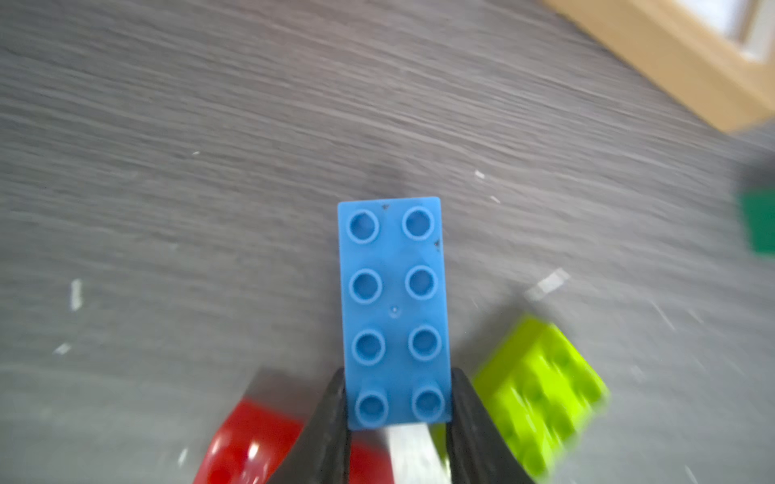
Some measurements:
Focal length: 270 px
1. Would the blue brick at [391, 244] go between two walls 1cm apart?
Nope.
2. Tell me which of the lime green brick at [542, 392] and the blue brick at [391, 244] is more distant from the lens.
The lime green brick.
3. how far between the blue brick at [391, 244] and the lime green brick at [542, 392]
Around 76mm.
